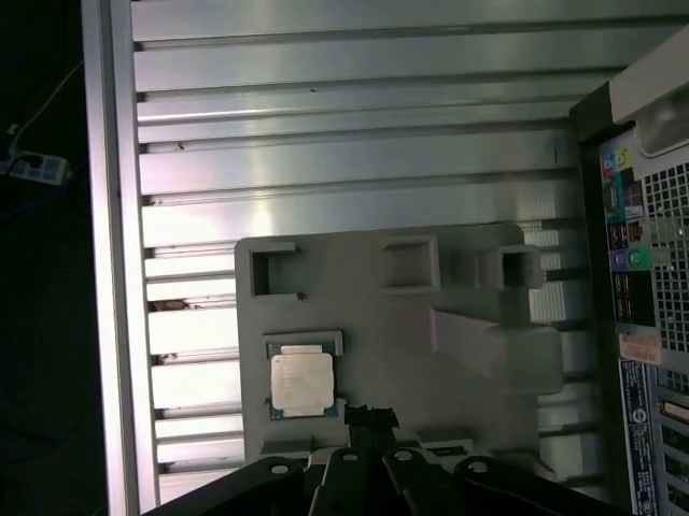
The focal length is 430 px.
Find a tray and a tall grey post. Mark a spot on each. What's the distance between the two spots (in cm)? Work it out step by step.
Tray: at (432, 375), depth ≈ 31.4 cm
Tall grey post: at (495, 343), depth ≈ 18.1 cm
Gap in the image plane ≈ 4.9 cm
Depth gap = 31.4 − 18.1 = 13.3 cm
Straight-line distance = √(gap in the image plane² + depth gap²) = √(4.9² + 13.3²) = 14.2 cm
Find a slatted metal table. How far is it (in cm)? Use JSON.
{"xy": [345, 140], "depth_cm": 32.5}
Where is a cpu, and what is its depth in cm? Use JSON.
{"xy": [301, 382], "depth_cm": 29.5}
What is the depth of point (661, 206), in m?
0.260
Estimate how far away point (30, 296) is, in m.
1.084
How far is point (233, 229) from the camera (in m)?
0.317
